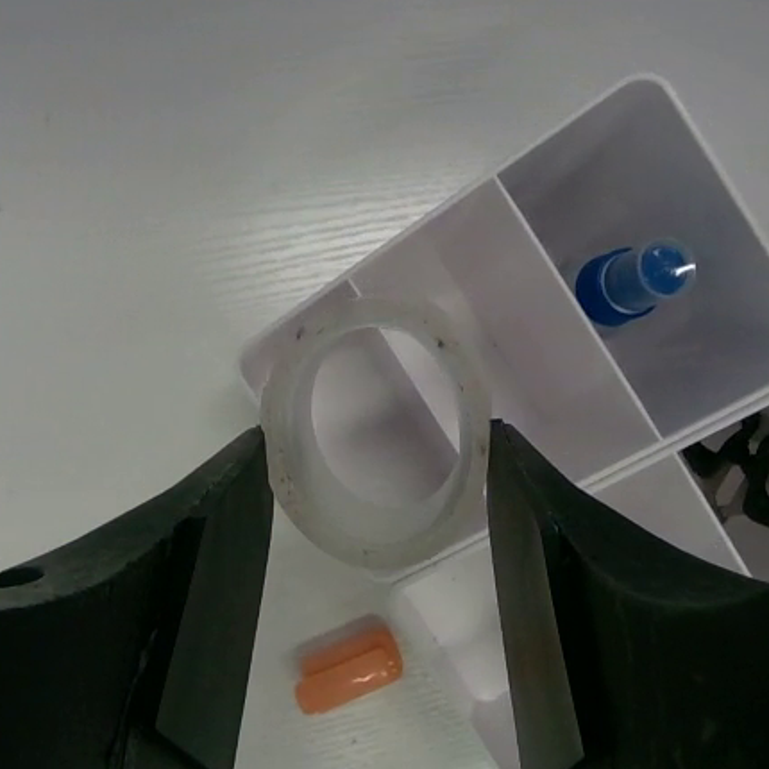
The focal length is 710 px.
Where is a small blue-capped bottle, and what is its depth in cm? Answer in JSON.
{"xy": [623, 283], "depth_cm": 20.2}
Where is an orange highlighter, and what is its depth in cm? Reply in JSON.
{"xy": [356, 666], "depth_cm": 29.3}
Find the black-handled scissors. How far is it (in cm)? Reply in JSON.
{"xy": [753, 501], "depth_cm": 25.6}
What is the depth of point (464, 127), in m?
0.327
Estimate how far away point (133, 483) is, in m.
0.300
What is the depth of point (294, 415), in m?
0.156
